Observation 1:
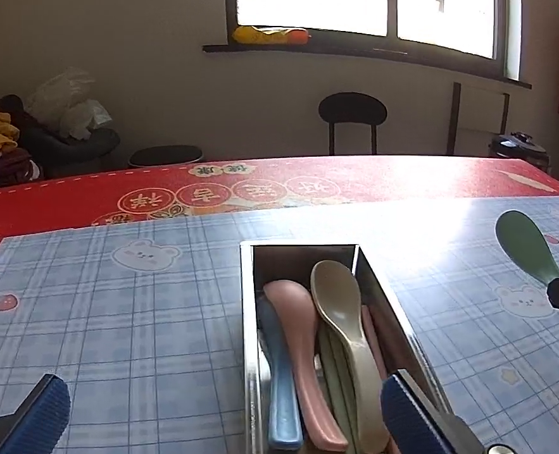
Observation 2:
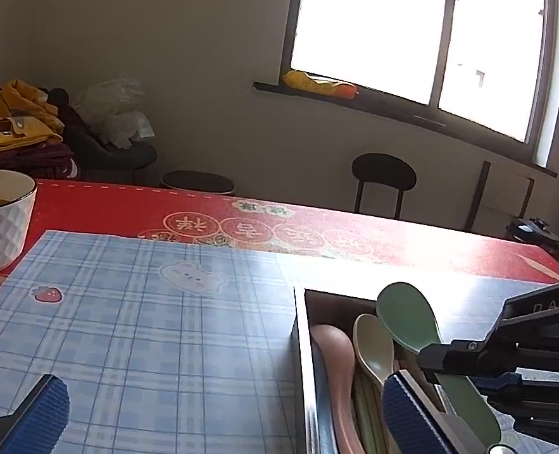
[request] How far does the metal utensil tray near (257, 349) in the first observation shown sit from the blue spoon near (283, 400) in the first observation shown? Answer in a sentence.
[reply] The direct distance between the blue spoon near (283, 400) in the first observation shown and the metal utensil tray near (257, 349) in the first observation shown works out to 36 mm.
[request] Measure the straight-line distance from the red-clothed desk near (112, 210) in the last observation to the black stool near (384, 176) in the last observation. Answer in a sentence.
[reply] In the real scene, the red-clothed desk near (112, 210) in the last observation and the black stool near (384, 176) in the last observation are separated by 1082 mm, point to point.
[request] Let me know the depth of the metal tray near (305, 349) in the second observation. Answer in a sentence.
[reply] The camera's distance to the metal tray near (305, 349) in the second observation comes out to 231 mm.
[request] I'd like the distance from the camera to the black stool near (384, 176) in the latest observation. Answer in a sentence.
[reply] The black stool near (384, 176) in the latest observation appears at a camera distance of 1372 mm.
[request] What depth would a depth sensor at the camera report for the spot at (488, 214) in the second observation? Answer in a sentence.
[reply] The camera sees the spot at (488, 214) in the second observation at a depth of 1630 mm.
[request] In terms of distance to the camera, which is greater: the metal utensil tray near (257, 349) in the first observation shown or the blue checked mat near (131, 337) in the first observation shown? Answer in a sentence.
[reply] For the metal utensil tray near (257, 349) in the first observation shown versus the blue checked mat near (131, 337) in the first observation shown, the deeper object is the blue checked mat.
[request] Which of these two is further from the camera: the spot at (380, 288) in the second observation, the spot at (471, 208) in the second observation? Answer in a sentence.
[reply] Comparing the spot at (471, 208) in the second observation and the spot at (380, 288) in the second observation, the more distant object is the spot at (471, 208) in the second observation.
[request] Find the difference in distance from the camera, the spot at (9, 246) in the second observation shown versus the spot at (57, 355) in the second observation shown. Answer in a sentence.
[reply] Subtracting the depth of the spot at (57, 355) in the second observation shown from that of the spot at (9, 246) in the second observation shown gives 69 mm.
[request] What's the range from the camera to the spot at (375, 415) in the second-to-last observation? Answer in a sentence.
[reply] The camera depth at the spot at (375, 415) in the second-to-last observation is 181 mm.
